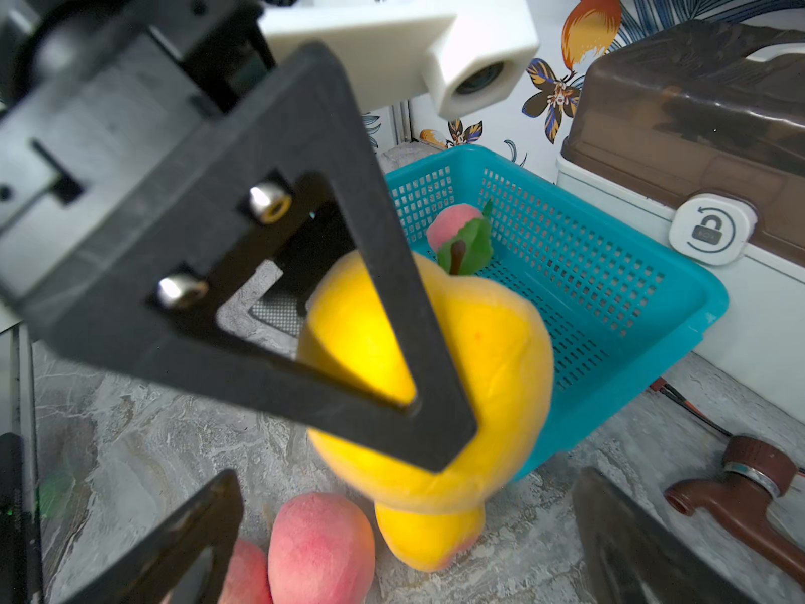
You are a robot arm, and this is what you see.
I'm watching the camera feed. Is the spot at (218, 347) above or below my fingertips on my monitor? above
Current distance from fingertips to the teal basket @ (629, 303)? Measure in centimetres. 33
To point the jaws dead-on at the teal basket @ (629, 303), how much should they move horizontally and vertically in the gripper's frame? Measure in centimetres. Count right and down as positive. [22, 7]
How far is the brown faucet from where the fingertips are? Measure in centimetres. 31
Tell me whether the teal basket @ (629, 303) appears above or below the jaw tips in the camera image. above
